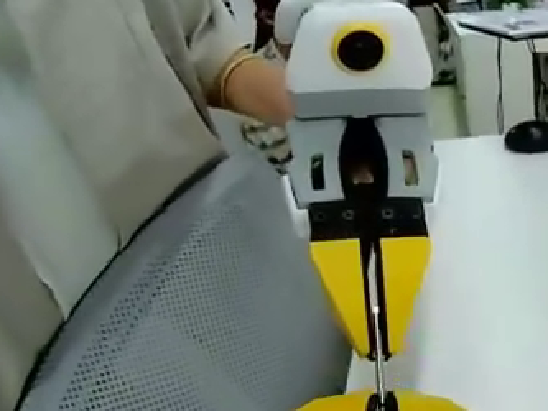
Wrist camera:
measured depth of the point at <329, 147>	17.8cm
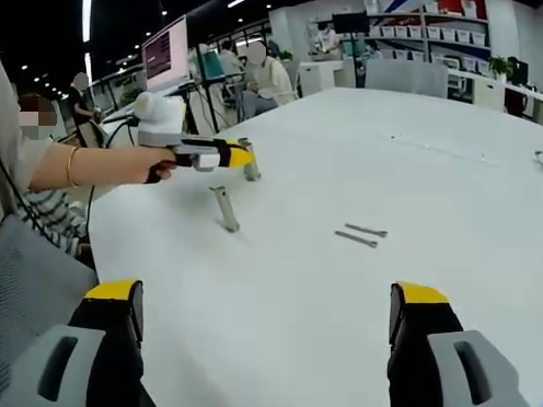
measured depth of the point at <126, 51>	379.4cm
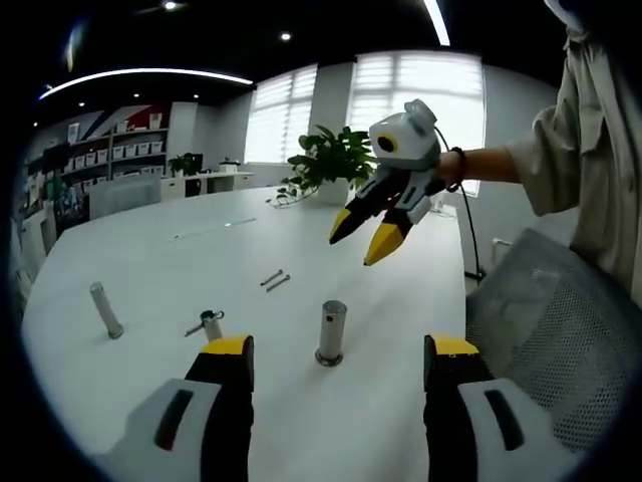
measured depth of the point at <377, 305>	27.8cm
